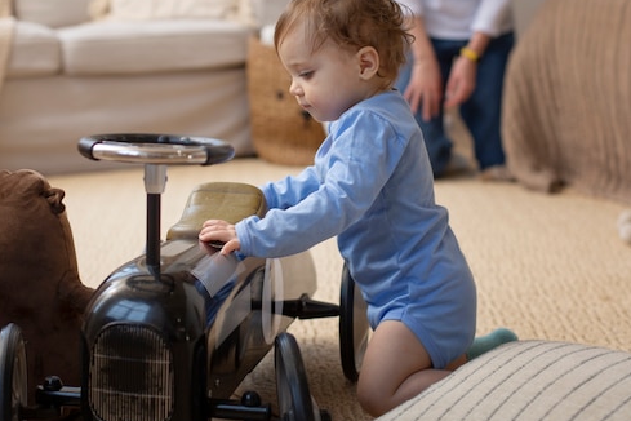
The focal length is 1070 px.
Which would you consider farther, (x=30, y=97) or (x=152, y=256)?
(x=30, y=97)

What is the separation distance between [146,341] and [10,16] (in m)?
2.33

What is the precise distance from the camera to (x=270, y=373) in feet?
4.84

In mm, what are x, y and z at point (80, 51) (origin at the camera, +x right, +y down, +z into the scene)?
(-651, -442, 2956)

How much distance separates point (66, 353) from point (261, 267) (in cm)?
25

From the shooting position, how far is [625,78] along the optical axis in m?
2.57

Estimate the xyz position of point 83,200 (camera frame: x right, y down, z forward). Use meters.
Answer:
(-0.58, -0.02, 2.65)

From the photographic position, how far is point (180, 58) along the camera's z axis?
3.11 meters

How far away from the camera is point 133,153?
3.30 ft

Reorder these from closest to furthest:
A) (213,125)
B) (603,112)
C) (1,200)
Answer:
(1,200) → (603,112) → (213,125)

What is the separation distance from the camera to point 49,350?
123 centimetres

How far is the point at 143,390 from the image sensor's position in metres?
1.04

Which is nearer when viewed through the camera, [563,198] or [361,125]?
[361,125]

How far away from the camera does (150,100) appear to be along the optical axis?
3.12 meters

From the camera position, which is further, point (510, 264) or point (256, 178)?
point (256, 178)

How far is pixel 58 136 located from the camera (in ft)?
9.73

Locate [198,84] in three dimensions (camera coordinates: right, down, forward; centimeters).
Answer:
(-35, -37, 319)

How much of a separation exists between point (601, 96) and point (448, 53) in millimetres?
456

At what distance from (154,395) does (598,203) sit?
1.85m

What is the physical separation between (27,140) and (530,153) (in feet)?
4.47

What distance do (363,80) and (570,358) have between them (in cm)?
39

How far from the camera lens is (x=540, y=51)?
276 centimetres

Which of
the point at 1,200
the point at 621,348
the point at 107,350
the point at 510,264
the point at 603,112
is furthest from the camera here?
the point at 603,112
